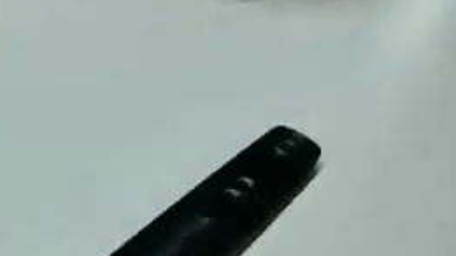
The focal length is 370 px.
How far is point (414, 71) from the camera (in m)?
0.391
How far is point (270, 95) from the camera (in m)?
0.293
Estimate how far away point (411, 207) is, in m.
0.232
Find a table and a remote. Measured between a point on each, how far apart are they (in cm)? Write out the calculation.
Table: pixel (27, 114), depth ≈ 22.8 cm
Remote: pixel (211, 221), depth ≈ 18.1 cm
Gap across the image ≈ 15.5 cm
Depth gap = 22.8 - 18.1 = 4.7 cm
Distance = √(gap across the image² + depth gap²) = √(15.5² + 4.7²) = 16.2 cm
